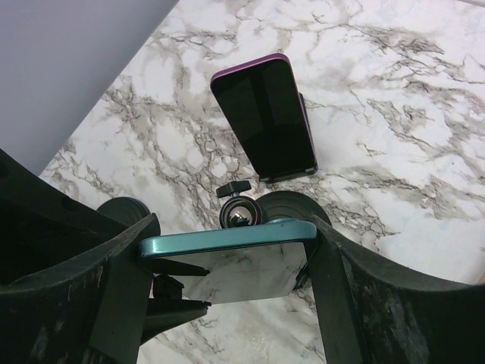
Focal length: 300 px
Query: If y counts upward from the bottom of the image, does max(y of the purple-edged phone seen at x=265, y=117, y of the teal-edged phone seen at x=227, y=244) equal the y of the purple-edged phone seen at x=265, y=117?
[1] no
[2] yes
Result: [2]
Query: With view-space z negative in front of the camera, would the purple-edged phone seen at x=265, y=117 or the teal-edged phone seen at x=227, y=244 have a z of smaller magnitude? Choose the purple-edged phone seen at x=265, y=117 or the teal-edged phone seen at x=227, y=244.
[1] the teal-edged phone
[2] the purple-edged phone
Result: [1]
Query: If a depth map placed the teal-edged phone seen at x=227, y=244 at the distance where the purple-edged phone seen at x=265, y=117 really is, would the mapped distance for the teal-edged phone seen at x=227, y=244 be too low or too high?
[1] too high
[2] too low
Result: [1]
